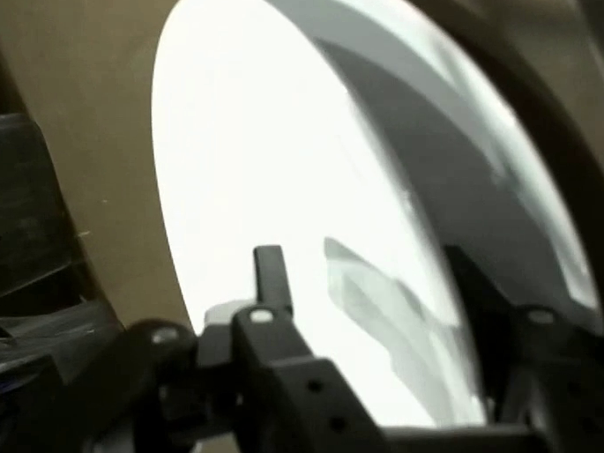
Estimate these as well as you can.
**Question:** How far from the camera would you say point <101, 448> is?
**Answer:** Measured from the camera, point <101, 448> is 0.088 m away.

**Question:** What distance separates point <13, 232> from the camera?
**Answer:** The scene depth at point <13, 232> is 0.549 m.

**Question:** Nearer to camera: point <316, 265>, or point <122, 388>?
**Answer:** Of the two, point <316, 265> and point <122, 388>, the one nearest the camera is point <122, 388>.

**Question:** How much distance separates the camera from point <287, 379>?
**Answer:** The picture puts point <287, 379> at a depth of 0.098 m.

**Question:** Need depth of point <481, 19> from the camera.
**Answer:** The distance between the lens and point <481, 19> is 0.152 m.

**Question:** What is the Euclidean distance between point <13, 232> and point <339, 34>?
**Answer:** A straight line from point <13, 232> to point <339, 34> would be 0.468 m long.

